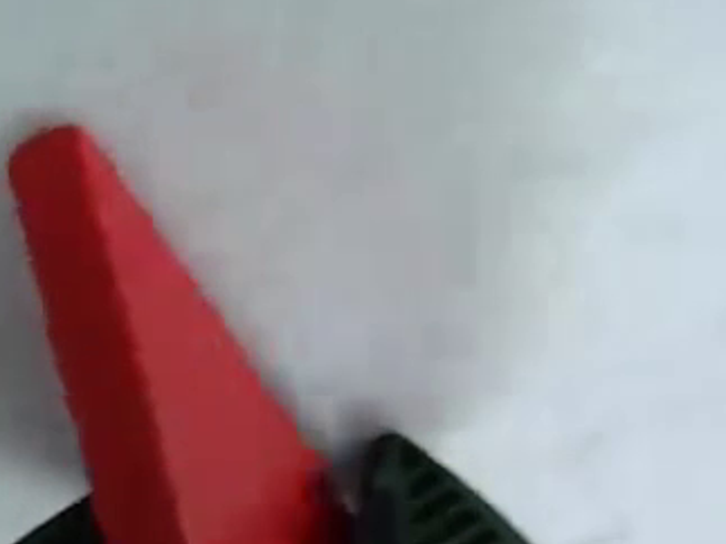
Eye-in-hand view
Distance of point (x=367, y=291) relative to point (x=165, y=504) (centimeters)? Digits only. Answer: 3.4
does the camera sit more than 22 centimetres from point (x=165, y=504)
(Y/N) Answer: N.
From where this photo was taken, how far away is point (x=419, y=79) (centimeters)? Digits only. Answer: 10.5
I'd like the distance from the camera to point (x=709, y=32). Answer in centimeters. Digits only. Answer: 10.6
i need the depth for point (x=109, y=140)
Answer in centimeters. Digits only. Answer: 10.4
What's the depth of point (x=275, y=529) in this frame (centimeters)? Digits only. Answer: 11.5
